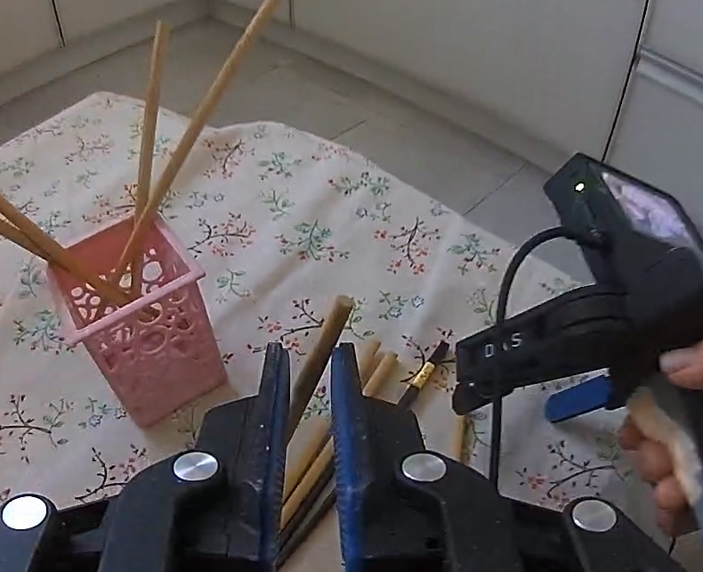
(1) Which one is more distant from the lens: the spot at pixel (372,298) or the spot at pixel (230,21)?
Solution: spot at pixel (230,21)
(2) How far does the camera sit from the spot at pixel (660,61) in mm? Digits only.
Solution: 612
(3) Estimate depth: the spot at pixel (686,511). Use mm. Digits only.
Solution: 171
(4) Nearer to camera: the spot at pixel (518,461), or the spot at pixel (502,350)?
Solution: spot at pixel (502,350)
